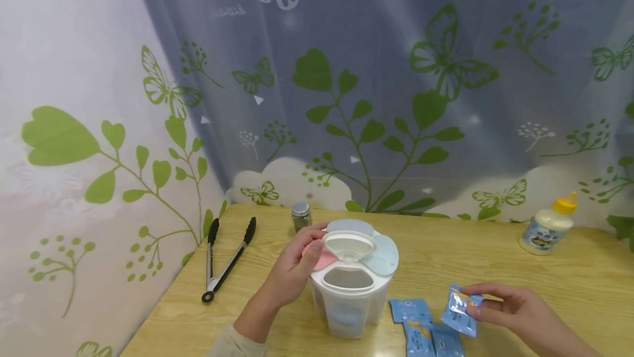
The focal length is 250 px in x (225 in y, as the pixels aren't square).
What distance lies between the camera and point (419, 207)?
66.1cm

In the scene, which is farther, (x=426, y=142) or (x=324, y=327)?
(x=426, y=142)

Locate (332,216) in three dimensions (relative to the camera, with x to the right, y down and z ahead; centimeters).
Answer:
(4.4, 11.7, 69.6)

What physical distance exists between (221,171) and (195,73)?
28.4 centimetres

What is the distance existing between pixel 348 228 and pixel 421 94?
0.999 ft

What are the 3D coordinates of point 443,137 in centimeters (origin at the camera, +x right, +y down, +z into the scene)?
(25.7, -9.2, 50.7)

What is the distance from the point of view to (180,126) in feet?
1.828

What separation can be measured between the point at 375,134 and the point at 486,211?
0.366 meters

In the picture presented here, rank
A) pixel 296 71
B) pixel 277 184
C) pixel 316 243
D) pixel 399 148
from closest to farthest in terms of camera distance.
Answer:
pixel 316 243 → pixel 296 71 → pixel 399 148 → pixel 277 184

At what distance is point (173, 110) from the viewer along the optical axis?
541 millimetres

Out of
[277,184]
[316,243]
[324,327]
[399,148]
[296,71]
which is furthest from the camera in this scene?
[277,184]

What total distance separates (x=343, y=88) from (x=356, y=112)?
0.059 meters

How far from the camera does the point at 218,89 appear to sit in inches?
21.74

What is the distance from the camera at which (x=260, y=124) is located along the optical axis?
577 mm

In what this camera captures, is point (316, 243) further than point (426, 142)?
No

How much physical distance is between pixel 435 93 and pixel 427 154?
14.2 cm

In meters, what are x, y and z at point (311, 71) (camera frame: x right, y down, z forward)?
(-0.010, -0.230, 0.481)

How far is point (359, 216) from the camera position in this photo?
69.9 cm

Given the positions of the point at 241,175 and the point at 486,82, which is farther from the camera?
the point at 241,175

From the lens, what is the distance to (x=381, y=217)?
688 mm

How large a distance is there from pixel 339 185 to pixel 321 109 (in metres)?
0.228

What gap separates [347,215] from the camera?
2.277ft

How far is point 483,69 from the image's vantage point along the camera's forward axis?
43.6 centimetres
